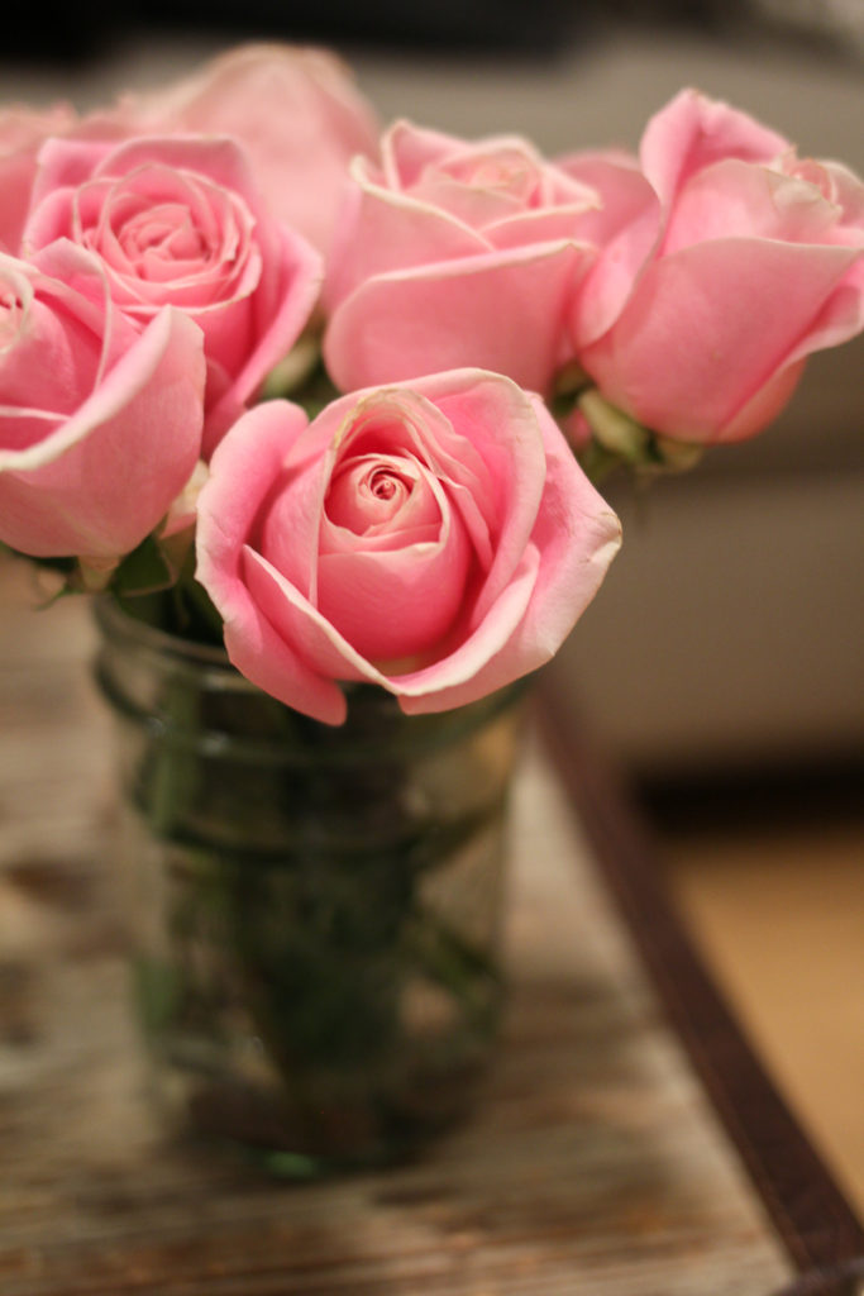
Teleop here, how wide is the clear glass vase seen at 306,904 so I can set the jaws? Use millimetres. 89 mm
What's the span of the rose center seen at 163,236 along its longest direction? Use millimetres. 16 mm
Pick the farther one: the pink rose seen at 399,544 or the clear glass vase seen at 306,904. the clear glass vase
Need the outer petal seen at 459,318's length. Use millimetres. 49 mm
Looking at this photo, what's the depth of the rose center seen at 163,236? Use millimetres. 345 mm
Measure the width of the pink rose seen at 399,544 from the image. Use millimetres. 73 mm
